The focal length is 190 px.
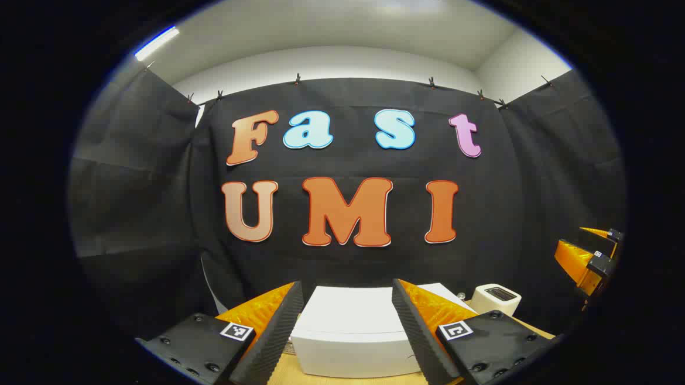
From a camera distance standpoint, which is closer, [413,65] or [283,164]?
[283,164]

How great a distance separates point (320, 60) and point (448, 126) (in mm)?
949

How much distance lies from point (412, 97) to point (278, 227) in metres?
0.984

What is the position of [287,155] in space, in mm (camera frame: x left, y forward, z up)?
(241, 779, 183)

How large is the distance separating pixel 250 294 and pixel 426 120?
135.1 centimetres

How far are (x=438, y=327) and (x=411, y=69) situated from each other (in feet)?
4.693

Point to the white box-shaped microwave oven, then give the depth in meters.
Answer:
[353,333], 0.269 meters

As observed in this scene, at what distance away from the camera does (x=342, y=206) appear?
28.99 inches

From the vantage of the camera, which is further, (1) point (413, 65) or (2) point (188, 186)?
(1) point (413, 65)

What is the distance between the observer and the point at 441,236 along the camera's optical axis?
701 mm

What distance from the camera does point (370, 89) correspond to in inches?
33.15

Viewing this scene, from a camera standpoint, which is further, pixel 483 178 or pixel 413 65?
pixel 413 65

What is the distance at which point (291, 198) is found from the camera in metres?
0.753

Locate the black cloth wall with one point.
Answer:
[145, 193]

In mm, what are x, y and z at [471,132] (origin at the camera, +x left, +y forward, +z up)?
(-680, 776, 374)

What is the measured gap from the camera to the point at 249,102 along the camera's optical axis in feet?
2.774

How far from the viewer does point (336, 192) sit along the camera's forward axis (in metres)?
0.742

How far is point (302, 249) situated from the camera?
731 millimetres

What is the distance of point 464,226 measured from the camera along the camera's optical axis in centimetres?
70.3
